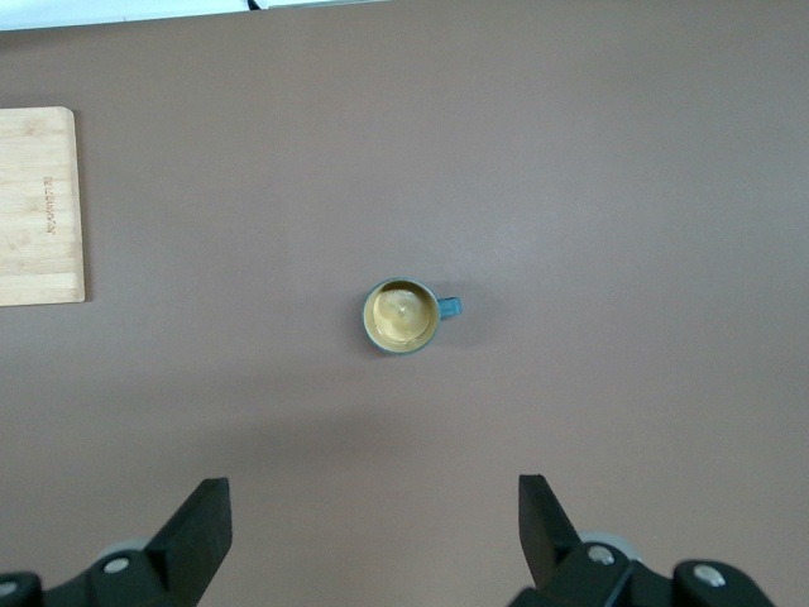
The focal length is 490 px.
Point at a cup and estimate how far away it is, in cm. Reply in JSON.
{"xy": [402, 315], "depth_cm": 59.2}
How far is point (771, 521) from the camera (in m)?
0.613
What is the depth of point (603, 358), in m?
0.610
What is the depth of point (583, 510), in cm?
61.5
